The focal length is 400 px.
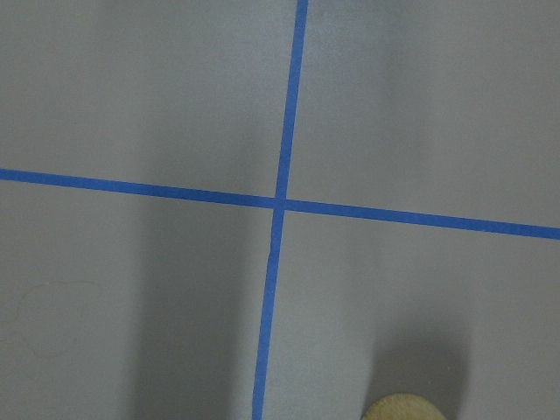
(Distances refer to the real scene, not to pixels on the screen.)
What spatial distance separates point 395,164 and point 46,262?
32.8 cm

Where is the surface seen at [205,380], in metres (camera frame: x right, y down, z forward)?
(-0.067, 0.152, 0.359)

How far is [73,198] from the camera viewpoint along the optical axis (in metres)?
0.37

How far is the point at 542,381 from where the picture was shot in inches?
13.73

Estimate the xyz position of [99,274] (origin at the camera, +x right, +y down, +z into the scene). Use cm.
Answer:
(-16.5, 6.0, 36.7)

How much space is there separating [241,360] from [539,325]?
26.2cm

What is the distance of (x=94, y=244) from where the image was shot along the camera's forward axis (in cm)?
36.8

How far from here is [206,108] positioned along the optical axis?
36.8cm

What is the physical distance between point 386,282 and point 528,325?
12.8 cm

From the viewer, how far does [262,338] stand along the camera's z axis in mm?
359

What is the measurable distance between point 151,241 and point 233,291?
86 mm

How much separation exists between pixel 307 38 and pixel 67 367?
14.51 inches

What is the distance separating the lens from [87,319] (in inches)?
14.41

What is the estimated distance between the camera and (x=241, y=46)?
0.37 m

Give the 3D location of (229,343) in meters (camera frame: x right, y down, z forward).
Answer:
(-0.046, 0.120, 0.360)

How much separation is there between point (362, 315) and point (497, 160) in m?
0.18

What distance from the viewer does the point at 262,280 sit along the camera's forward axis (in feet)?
1.18

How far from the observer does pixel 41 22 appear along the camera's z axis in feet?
1.24
